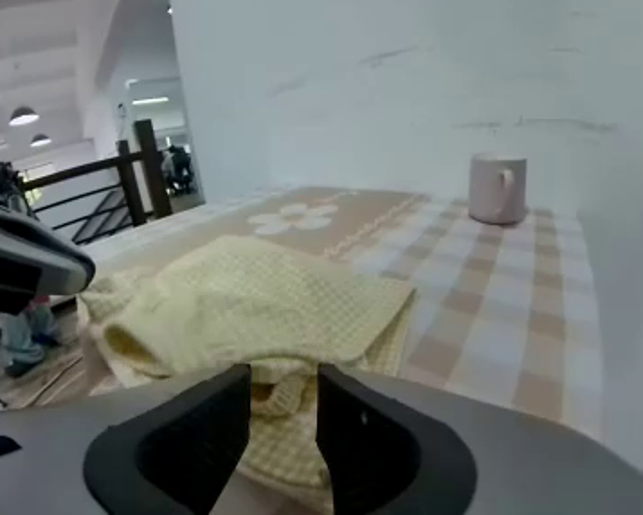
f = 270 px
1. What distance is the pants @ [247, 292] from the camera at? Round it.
8in
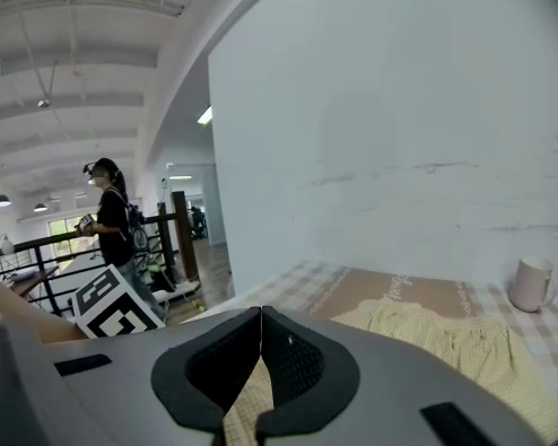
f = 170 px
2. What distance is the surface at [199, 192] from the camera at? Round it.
177in
